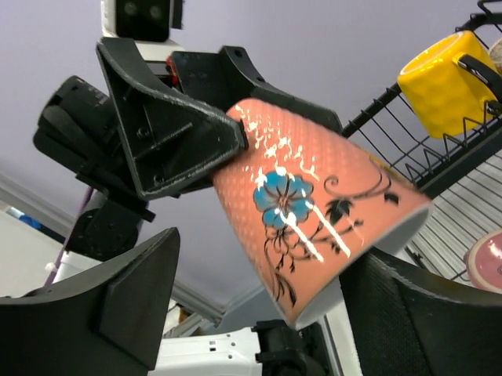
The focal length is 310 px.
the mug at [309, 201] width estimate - 61 millimeters.
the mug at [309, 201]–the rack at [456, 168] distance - 232 millimeters.
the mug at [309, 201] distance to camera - 109 millimeters.
